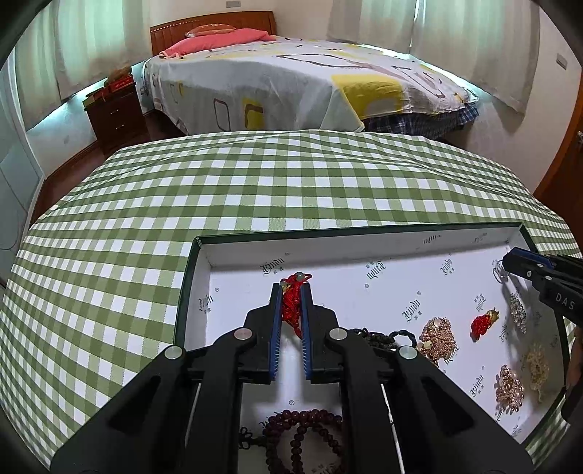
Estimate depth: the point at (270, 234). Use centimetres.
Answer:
I'd say 14.3 centimeters.
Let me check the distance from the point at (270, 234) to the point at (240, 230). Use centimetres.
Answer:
Around 5.4 centimeters.
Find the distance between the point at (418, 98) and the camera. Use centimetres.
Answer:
About 46.1 centimeters from the camera.
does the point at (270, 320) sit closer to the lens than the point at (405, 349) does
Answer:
no
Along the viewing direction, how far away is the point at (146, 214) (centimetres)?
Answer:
The camera is 19.7 centimeters from the point at (146, 214).
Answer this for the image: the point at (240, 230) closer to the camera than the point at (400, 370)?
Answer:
no
